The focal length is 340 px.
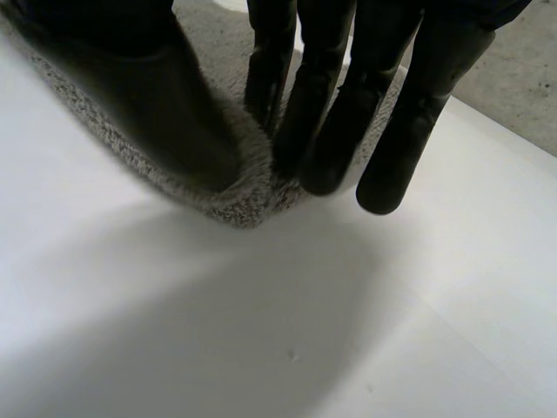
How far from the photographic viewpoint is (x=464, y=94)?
590mm

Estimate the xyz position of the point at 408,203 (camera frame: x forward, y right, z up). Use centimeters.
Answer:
(31.9, 12.4, 0.3)

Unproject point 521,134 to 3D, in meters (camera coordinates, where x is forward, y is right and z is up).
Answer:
(0.545, 0.395, 0.115)

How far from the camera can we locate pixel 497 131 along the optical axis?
50.8 cm

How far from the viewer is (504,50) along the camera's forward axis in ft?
1.76

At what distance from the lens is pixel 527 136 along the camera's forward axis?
0.54 m

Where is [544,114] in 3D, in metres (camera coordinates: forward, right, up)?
(0.523, 0.414, 0.141)

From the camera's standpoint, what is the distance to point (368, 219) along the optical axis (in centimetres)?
29.4

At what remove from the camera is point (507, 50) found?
0.54 m

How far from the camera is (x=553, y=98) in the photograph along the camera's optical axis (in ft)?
1.68

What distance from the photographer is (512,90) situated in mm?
543

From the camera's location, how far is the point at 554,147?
0.52 m
